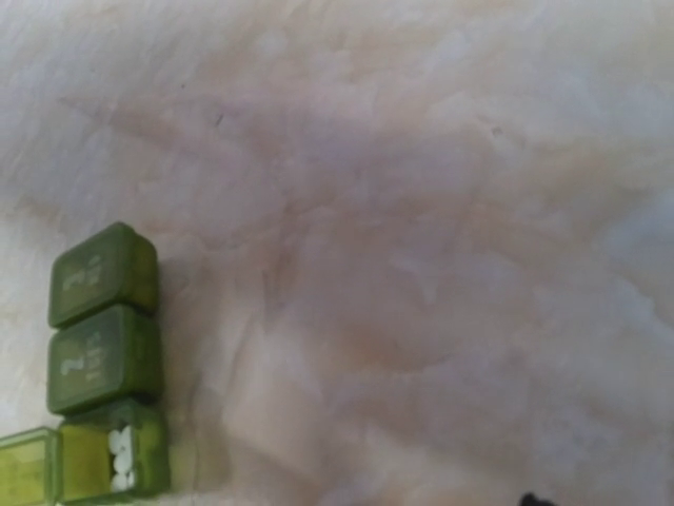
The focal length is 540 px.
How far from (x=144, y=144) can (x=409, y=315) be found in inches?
5.74

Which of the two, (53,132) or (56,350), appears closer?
(56,350)

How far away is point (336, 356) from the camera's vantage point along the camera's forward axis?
144 millimetres

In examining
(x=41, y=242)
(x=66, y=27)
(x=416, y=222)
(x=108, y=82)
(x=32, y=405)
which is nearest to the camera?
(x=416, y=222)

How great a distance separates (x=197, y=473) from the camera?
152 millimetres

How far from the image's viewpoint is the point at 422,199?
0.15 metres

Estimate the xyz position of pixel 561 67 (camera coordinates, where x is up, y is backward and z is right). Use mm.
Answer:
(52, -140, 65)

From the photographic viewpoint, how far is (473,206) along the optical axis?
13.9 cm

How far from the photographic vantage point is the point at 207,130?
204 mm

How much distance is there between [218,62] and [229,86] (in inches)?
0.73

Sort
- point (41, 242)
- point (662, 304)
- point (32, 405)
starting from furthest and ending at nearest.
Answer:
point (41, 242) > point (32, 405) > point (662, 304)

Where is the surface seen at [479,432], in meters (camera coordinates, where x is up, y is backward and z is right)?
(-0.041, -0.119, 0.034)

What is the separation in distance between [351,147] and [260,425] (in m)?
0.09

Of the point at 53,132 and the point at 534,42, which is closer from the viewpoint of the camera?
the point at 534,42

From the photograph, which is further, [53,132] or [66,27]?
[66,27]

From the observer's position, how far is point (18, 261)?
245mm

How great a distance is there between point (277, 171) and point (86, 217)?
10.3 centimetres

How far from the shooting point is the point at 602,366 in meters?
0.11

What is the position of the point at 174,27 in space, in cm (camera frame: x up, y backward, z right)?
(11.1, -24.7, -7.8)

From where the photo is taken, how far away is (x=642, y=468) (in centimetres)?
9.9

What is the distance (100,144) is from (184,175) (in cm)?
7.1

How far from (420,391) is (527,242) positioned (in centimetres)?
4.5

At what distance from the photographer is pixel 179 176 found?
0.20 meters
